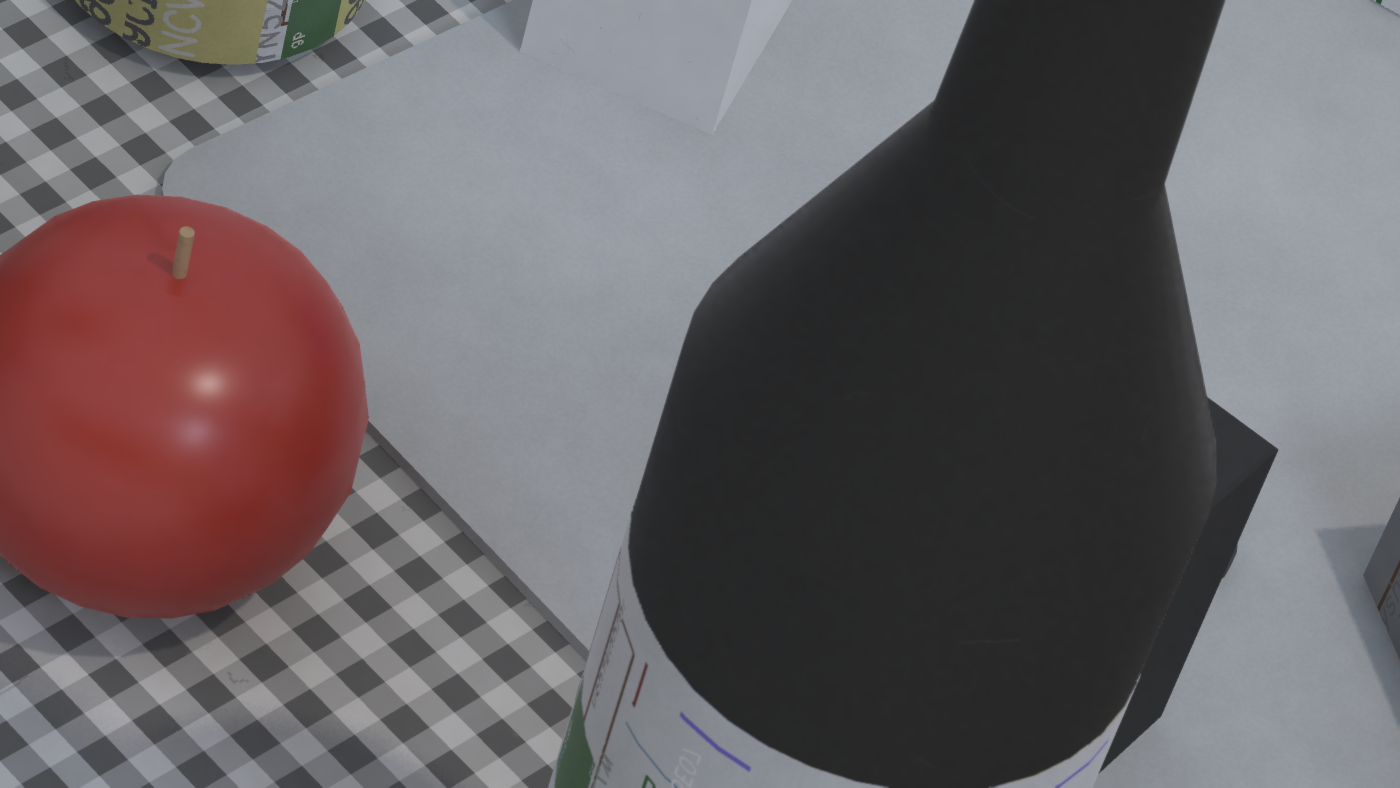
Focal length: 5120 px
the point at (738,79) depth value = 997 millimeters
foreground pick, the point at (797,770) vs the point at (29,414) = The point at (797,770)
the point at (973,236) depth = 657 millimeters
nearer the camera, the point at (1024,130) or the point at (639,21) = The point at (1024,130)
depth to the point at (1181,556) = 694 millimeters
